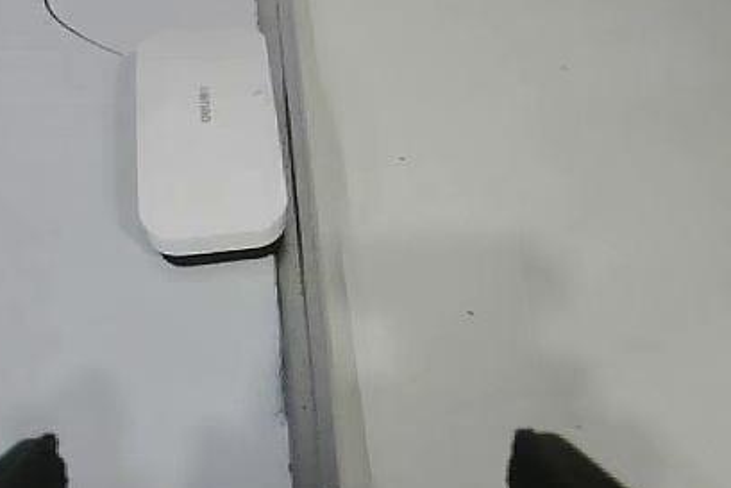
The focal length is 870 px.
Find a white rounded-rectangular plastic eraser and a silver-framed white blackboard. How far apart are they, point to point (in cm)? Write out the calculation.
White rounded-rectangular plastic eraser: at (210, 140), depth: about 39.5 cm
Silver-framed white blackboard: at (308, 447), depth: about 32.5 cm
Gap in the image plane: about 13.4 cm
Depth gap = 39.5 - 32.5 = 7.0 cm
Straight-line distance = sqrt(gap in the image plane^2 + depth gap^2) = sqrt(13.4^2 + 7.0^2) = 15.1 cm
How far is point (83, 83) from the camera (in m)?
0.45
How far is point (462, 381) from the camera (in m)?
0.35
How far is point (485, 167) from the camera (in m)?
0.42
